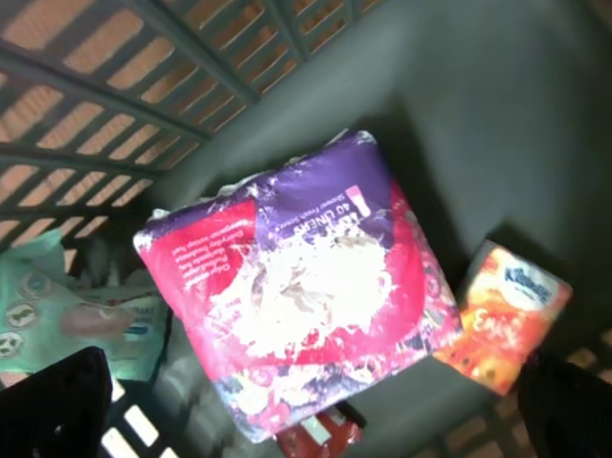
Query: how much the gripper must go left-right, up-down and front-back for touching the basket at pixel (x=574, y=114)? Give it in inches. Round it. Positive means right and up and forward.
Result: 6, 1, 7
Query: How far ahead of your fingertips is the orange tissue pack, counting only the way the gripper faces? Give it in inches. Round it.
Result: 5
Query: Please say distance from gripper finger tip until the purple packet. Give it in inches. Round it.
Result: 4
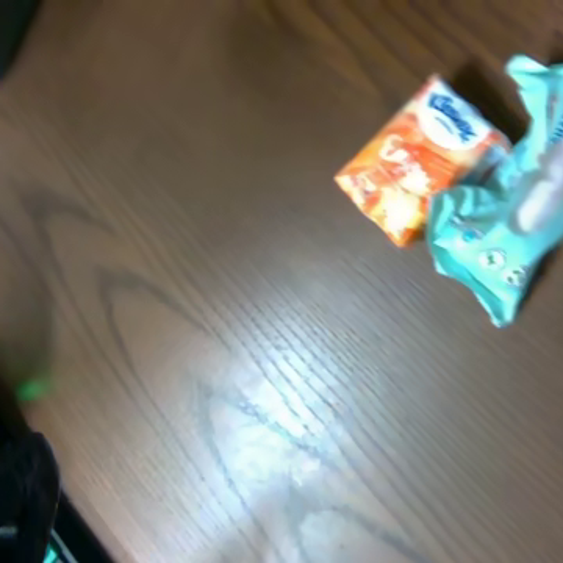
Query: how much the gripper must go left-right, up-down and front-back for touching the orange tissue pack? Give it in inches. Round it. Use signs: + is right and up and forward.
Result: 2, 1, 7
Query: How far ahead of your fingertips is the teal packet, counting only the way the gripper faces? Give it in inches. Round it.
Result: 6
